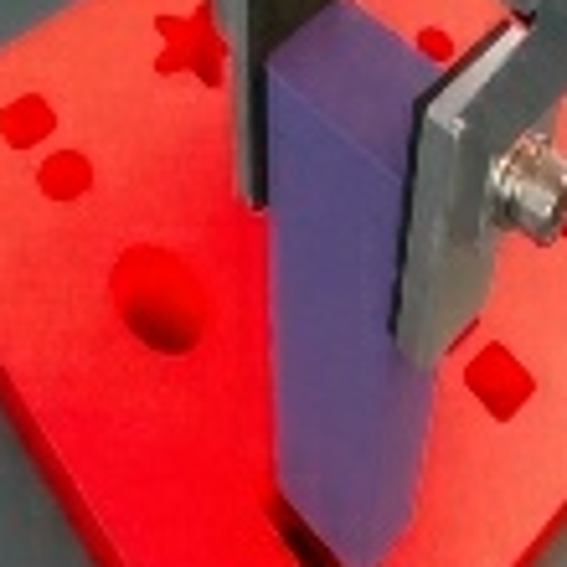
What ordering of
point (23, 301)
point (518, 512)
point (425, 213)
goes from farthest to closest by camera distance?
point (23, 301) > point (518, 512) > point (425, 213)

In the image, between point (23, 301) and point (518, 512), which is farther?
point (23, 301)

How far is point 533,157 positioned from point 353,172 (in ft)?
0.097

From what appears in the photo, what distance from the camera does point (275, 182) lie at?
0.150 m

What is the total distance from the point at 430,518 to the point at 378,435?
0.078 metres

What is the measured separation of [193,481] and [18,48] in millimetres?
154

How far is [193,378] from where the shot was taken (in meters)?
0.250

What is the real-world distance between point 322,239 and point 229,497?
0.103 meters

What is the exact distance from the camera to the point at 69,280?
10.43 inches

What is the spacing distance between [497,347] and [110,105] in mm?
153

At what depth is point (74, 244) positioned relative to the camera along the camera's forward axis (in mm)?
272

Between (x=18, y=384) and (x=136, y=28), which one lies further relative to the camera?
(x=136, y=28)

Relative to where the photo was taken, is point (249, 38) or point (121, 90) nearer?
point (249, 38)

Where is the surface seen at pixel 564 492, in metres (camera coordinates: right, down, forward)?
(0.085, 0.048, 0.239)

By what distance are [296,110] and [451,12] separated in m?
0.222

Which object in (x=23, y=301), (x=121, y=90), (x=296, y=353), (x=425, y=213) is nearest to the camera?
(x=425, y=213)

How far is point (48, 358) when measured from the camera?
0.251 meters

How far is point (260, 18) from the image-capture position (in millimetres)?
136

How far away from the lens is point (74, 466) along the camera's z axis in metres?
0.234

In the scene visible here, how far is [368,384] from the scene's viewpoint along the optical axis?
0.515ft

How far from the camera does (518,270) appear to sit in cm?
27.9

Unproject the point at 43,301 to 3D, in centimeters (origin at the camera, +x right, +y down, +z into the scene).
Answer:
(-7.6, 0.5, 26.0)

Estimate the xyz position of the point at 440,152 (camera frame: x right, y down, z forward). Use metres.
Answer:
(0.022, -0.014, 0.114)
